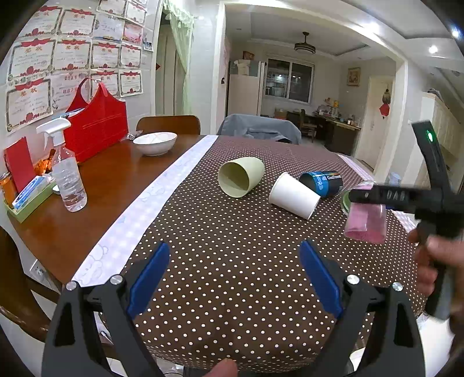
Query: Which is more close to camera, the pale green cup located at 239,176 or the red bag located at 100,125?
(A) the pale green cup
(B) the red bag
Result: (A) the pale green cup
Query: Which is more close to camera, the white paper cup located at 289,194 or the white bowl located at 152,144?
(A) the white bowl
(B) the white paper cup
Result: (B) the white paper cup
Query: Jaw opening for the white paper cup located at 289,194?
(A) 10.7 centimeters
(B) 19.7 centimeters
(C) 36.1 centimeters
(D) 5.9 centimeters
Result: (D) 5.9 centimeters
